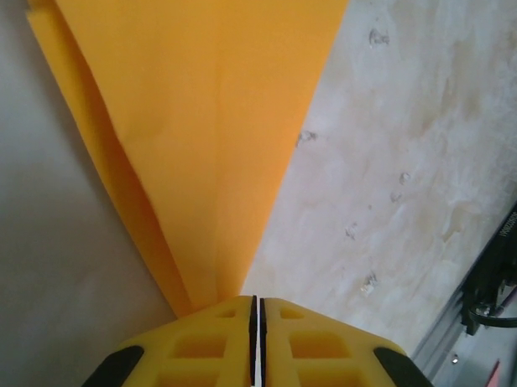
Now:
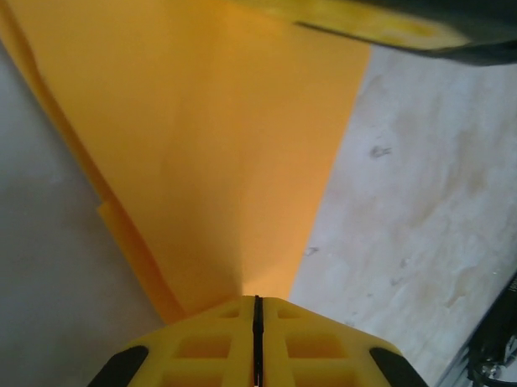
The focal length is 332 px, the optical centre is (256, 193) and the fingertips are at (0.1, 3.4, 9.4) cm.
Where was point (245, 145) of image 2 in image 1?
out of view
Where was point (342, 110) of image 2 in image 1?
out of view
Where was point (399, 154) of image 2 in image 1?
[397, 46]
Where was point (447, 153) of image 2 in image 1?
[444, 63]
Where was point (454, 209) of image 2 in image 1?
[451, 130]
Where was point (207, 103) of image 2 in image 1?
out of view
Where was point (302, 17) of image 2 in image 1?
out of view
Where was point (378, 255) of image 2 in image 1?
[378, 161]
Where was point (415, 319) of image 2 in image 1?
[415, 246]
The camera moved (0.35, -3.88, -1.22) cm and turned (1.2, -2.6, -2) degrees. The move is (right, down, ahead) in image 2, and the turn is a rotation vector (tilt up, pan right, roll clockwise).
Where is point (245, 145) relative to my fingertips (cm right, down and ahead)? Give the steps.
In image 1: out of view, so can't triangulate
Depth by eye ≈ 9.6 cm
Right of the camera = (x - centre x) * depth / focal length = (245 - 256) * 9.6 / 332 = -0.3 cm
Down from the camera = (y - centre y) * depth / focal length = (145 - 193) * 9.6 / 332 = -1.4 cm
Offset = (right, down, depth) - fingertips = (-0.3, -1.4, 9.6) - (0.1, 3.4, 9.4) = (-0.4, -4.8, 0.2) cm
Between the fingers? no
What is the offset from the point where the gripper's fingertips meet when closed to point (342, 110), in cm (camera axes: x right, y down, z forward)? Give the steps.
In image 1: out of view, so can't triangulate
Depth by eye ≈ 11.8 cm
Right of the camera = (x - centre x) * depth / focal length = (342 - 256) * 11.8 / 332 = 3.1 cm
Down from the camera = (y - centre y) * depth / focal length = (110 - 193) * 11.8 / 332 = -3.0 cm
Offset = (right, down, depth) - fingertips = (3.1, -3.0, 11.8) - (0.1, 3.4, 9.4) = (3.0, -6.4, 2.4) cm
Between the fingers? no
